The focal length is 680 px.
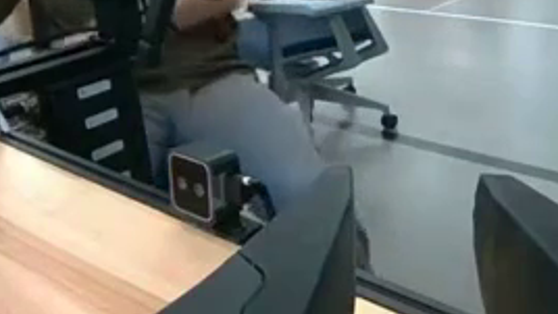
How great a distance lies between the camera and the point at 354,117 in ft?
8.22

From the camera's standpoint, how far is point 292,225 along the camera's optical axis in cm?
8.6

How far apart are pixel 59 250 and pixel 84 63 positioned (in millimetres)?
464

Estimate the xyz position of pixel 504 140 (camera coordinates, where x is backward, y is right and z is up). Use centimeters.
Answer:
(-216.9, 74.6, 5.4)

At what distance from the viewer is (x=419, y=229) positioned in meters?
1.77

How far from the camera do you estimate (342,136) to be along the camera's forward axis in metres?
2.36

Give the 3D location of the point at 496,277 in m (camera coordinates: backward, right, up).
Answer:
(-0.091, 0.030, -0.016)

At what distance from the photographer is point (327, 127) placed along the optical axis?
8.037ft

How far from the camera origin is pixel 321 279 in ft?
0.24

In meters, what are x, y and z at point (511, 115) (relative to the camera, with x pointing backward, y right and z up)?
(-2.352, 0.835, 0.148)

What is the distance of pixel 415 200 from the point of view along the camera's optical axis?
190.5 centimetres

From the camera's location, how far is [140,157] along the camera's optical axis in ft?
3.30

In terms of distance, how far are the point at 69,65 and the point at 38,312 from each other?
52.7 centimetres

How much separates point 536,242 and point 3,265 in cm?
47.1

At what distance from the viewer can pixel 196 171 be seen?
0.49 m
